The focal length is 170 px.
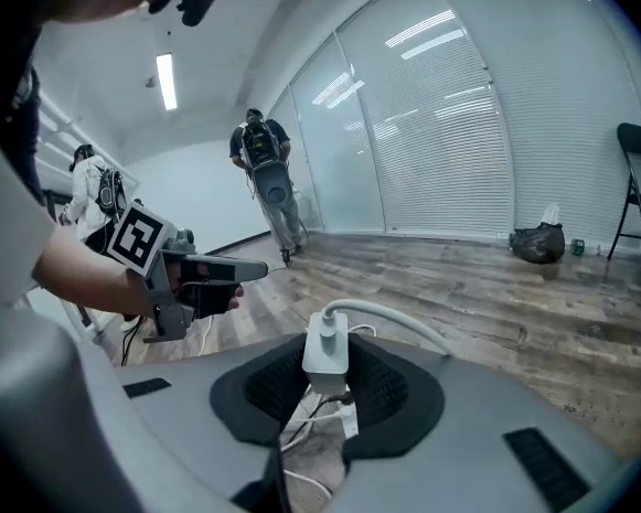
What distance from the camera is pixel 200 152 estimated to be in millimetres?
3297

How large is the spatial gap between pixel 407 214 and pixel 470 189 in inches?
24.73

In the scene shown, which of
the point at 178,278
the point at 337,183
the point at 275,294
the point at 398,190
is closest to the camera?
the point at 178,278

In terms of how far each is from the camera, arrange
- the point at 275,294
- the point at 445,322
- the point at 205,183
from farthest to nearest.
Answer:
the point at 205,183 > the point at 275,294 > the point at 445,322

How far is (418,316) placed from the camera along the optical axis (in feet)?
1.959

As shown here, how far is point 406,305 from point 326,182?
6.885 feet

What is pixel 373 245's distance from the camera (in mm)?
1601

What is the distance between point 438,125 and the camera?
91.4cm

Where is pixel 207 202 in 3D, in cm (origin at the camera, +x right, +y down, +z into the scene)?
(-284.4, -133.2, 365.3)

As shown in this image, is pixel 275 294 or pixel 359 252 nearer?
pixel 275 294

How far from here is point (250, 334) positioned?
765 millimetres

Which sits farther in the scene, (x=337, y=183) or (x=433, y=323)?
(x=337, y=183)

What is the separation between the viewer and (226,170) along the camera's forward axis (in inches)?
148.21

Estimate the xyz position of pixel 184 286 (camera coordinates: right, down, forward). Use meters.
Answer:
(-0.180, 0.041, 0.187)

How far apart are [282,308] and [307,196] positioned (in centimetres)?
235.1

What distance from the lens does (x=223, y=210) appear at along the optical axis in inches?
153.57

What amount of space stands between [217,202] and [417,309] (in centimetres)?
467.2

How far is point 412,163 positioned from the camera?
49.09 inches

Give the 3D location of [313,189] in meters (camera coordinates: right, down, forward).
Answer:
(-0.116, -1.103, 2.604)

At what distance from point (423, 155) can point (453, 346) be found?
4.719 ft

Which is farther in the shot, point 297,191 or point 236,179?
point 236,179

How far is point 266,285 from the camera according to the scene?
1.324 m

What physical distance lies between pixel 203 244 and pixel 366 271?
13.817 feet
